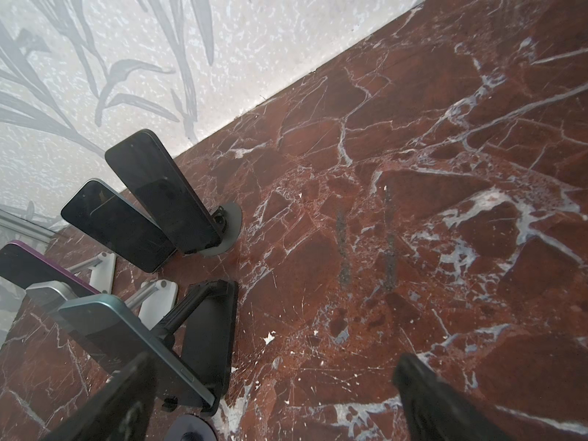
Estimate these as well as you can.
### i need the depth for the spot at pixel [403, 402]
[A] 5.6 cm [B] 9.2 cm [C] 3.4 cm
B

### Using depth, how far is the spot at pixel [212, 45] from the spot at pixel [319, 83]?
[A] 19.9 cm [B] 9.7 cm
A

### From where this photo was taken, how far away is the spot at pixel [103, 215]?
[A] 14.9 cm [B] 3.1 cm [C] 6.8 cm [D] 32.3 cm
D

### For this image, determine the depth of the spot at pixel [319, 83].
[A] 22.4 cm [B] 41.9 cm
B

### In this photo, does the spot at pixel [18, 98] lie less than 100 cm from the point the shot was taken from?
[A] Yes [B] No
A

